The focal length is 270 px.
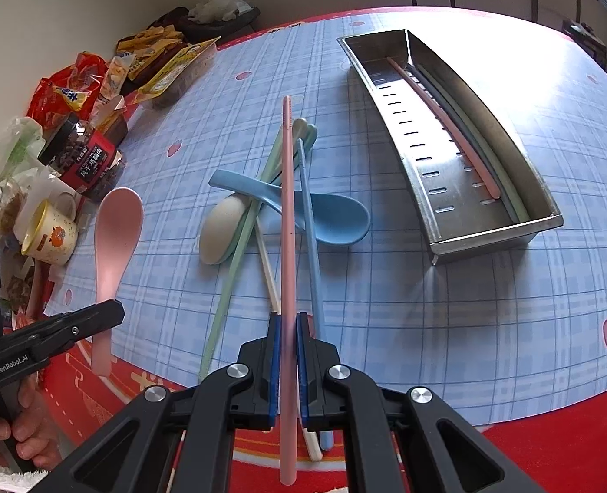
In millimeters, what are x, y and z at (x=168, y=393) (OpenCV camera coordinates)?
(-40, 44, 64)

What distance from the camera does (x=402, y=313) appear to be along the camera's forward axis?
0.156 m

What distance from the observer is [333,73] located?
0.283 meters

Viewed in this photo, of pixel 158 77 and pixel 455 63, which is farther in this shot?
pixel 158 77

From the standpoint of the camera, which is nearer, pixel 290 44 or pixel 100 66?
pixel 290 44

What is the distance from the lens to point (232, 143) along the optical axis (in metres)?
0.276

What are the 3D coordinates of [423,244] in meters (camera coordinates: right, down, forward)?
(0.082, -0.002, 0.170)

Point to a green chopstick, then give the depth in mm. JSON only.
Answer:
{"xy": [240, 248], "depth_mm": 197}

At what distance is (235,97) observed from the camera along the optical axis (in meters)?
0.323

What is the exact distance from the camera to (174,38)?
0.662 meters

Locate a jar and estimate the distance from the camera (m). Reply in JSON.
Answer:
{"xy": [84, 162], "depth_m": 0.282}

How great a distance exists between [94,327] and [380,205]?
221 mm

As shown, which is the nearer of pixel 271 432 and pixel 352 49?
pixel 271 432

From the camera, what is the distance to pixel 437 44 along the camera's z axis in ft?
0.854

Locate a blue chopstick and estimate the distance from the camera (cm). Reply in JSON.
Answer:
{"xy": [310, 231], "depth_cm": 17.6}

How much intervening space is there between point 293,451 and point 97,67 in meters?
0.913

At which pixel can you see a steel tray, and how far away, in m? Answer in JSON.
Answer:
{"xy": [493, 240], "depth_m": 0.116}

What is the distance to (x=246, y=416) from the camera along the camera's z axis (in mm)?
64

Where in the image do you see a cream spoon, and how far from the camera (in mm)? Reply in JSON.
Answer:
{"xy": [221, 231], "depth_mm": 199}

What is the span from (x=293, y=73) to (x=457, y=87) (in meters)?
0.218

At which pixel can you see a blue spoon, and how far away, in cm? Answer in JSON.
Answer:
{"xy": [332, 218], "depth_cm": 18.4}

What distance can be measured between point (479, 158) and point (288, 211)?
16.1cm

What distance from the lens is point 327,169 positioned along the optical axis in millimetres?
219
